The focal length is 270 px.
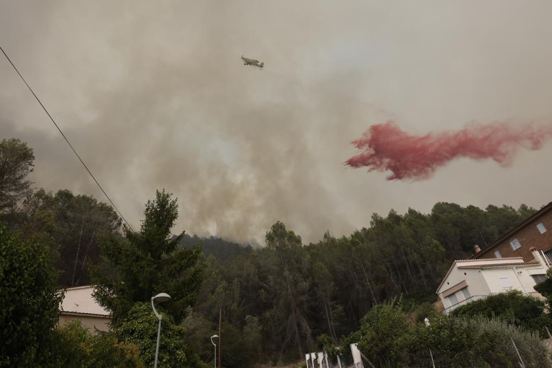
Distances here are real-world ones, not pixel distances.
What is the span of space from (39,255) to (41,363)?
216 cm

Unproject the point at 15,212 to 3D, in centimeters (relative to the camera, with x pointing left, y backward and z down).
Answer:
(2668, -2965, 298)

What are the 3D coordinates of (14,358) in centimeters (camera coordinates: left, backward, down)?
(476, -535, 320)

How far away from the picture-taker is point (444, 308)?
34328 millimetres

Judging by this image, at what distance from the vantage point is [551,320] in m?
15.7

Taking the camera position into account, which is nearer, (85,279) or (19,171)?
(19,171)

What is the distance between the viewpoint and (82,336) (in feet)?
29.2

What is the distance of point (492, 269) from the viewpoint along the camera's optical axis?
2823cm

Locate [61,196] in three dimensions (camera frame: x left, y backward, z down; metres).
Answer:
(36.00, -48.19, 2.04)

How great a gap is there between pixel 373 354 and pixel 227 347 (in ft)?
140

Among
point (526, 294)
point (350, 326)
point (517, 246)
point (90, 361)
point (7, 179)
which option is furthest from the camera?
point (350, 326)

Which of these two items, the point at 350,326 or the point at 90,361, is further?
the point at 350,326

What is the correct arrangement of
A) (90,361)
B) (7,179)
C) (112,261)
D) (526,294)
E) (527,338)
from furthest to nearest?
(7,179)
(526,294)
(112,261)
(527,338)
(90,361)

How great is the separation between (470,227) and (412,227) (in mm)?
17221

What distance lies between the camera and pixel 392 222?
60.6m

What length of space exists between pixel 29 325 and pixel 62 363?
1675 mm

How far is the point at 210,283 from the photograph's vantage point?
56.1 m

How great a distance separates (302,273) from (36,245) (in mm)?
50719

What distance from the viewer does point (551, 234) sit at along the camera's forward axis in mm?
31832

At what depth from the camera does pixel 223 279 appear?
67.9 meters

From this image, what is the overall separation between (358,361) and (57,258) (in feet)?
97.8

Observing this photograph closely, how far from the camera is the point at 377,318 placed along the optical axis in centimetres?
1578

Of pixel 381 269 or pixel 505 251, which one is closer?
pixel 505 251
